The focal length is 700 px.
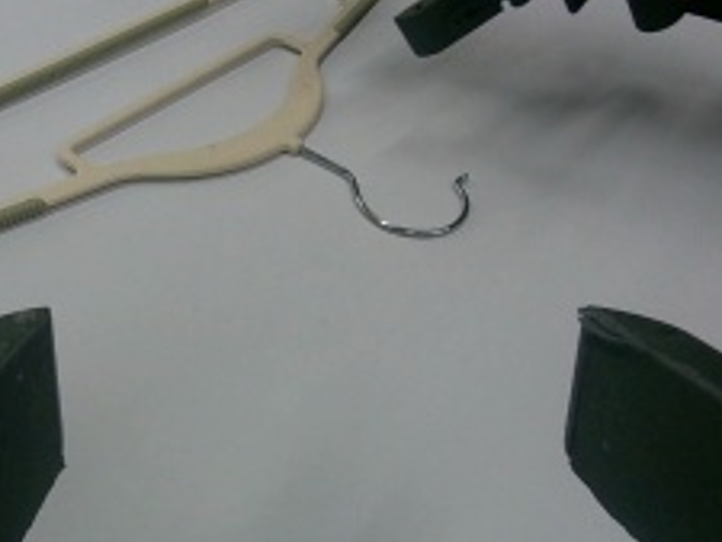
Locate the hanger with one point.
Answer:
(62,120)

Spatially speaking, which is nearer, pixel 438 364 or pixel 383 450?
pixel 383 450

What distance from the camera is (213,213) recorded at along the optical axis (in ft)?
0.887

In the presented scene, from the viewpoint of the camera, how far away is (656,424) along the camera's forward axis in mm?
87

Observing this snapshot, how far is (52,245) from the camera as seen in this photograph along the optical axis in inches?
9.57

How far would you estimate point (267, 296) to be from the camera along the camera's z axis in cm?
24.4

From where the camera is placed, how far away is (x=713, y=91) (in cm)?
40.1

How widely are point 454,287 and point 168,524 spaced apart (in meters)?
0.135

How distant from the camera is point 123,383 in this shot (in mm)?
207

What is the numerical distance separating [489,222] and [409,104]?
0.087 meters

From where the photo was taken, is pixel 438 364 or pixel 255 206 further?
pixel 255 206

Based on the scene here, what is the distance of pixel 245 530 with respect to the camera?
0.598 ft

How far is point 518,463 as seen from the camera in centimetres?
21.6

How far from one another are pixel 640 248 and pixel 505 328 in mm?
81

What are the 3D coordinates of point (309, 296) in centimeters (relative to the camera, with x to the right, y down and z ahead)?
(-1.9, 0.9, 24.8)

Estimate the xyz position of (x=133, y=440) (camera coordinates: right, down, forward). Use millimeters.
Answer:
(-66, 50, 194)

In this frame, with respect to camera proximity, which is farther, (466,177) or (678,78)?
(678,78)

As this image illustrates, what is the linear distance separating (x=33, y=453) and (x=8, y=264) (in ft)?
0.572
